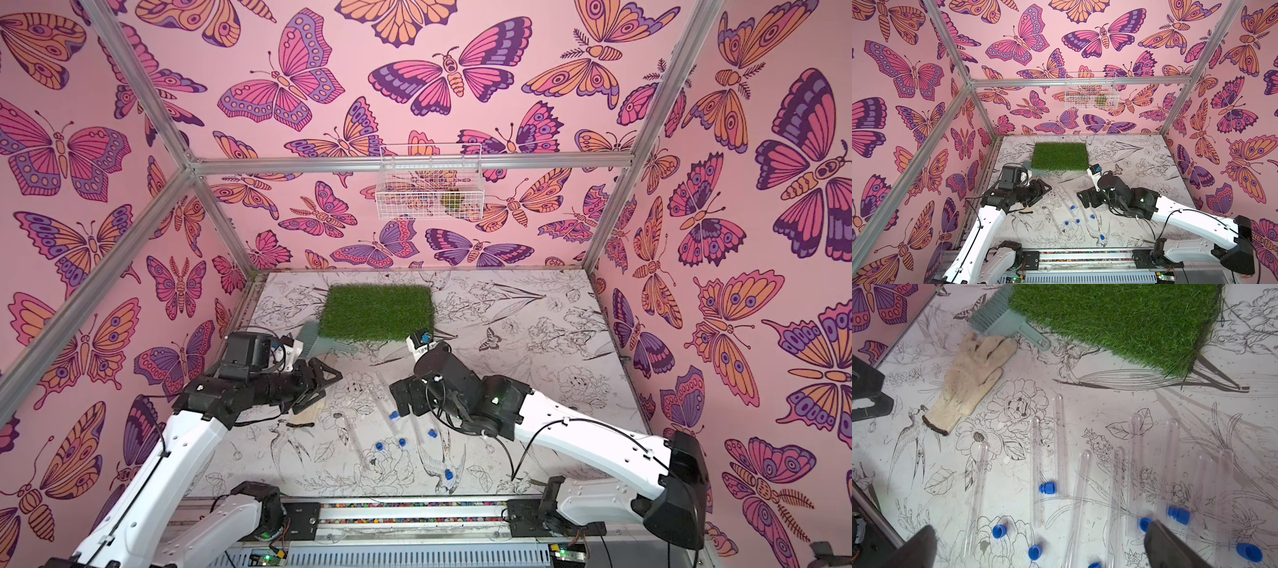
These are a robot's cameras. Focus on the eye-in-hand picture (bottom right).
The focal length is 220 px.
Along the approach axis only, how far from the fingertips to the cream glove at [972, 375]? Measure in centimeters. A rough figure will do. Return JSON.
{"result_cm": 33}
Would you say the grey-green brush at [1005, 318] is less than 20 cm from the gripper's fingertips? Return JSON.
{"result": false}
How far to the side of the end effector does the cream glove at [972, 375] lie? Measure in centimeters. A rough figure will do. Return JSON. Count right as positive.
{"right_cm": -13}
